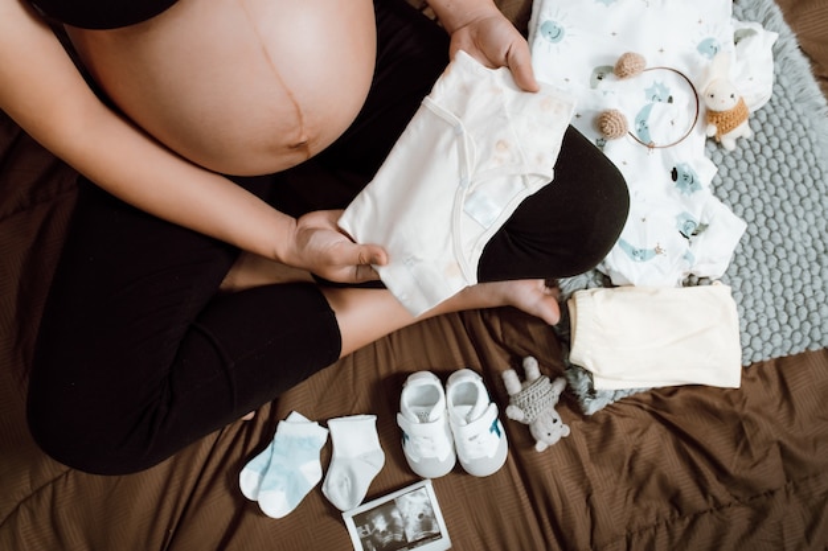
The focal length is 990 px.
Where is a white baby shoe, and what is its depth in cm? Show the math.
Pixel: (426, 426)
Edge pixels: (418, 371), (433, 477)
Size in the image = sqrt((433 - 418)^2 + (477 - 371)^2) = 107 px
Actual size: about 11.3 cm
Depth = focal length * actual size / size in the image = 990 * 11.3 / 107 = 104.6 cm
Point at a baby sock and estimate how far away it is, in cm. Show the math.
Pixel: (286, 467)
Edge pixels: (261, 508), (314, 422)
Size in the image = sqrt((314 - 261)^2 + (508 - 422)^2) = 101 px
Actual size: about 10.8 cm
Depth = focal length * actual size / size in the image = 990 * 10.8 / 101 = 105.9 cm
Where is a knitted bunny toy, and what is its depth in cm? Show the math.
Pixel: (725, 106)
Edge pixels: (716, 54), (732, 149)
Size in the image = sqrt((732 - 716)^2 + (149 - 54)^2) = 96 px
Actual size: about 10.3 cm
Depth = focal length * actual size / size in the image = 990 * 10.3 / 96 = 106.2 cm
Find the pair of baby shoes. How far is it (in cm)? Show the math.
Pixel: (450, 426)
Edge pixels: (405, 383), (497, 469)
Size in the image = sqrt((497 - 405)^2 + (469 - 383)^2) = 126 px
Actual size: about 13.3 cm
Depth = focal length * actual size / size in the image = 990 * 13.3 / 126 = 104.5 cm
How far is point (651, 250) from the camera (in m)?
1.050
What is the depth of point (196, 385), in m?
0.939
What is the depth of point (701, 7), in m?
1.081
